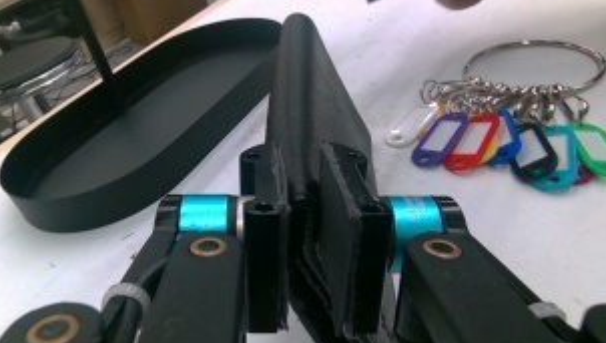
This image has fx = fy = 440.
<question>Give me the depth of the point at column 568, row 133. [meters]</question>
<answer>0.252</answer>
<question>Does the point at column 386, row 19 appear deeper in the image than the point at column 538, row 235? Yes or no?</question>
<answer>yes</answer>
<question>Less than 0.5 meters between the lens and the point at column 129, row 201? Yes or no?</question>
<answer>yes</answer>
